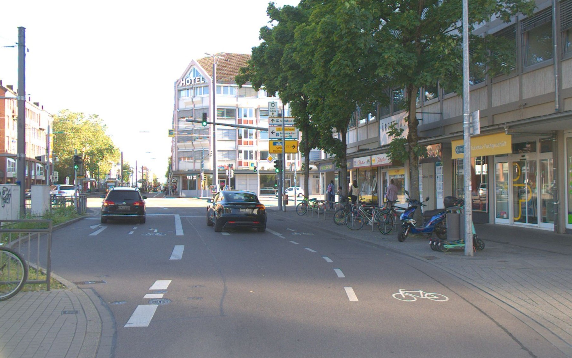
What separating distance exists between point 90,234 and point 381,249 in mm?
9530

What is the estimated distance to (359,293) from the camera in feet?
24.3

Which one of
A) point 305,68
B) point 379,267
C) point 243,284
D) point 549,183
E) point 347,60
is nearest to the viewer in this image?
point 243,284

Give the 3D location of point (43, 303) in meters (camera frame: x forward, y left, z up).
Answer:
(6.67, 3.10, -1.51)

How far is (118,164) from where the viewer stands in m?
79.1

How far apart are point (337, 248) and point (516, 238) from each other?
17.2 feet

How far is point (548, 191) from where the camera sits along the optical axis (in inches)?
665

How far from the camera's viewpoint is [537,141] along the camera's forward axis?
1668cm

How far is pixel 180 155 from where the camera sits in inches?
3102

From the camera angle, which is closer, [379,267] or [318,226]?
[379,267]

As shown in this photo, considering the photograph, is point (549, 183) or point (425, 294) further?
point (549, 183)

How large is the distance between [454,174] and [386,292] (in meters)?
16.2

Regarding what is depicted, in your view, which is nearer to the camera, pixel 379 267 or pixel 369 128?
pixel 379 267

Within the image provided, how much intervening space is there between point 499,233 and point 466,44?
20.5ft

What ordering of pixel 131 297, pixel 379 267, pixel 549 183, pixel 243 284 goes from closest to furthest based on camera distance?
pixel 131 297 < pixel 243 284 < pixel 379 267 < pixel 549 183

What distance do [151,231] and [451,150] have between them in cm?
1317

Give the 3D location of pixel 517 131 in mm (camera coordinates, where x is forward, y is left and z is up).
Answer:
(15326, -6958, 1363)

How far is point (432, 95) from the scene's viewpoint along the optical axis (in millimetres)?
23896

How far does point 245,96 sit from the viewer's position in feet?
254

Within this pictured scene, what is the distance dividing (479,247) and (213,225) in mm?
11080

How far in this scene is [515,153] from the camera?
17.9 m

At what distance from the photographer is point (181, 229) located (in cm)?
1912

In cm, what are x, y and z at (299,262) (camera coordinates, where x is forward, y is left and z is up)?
(1077, -27, -167)
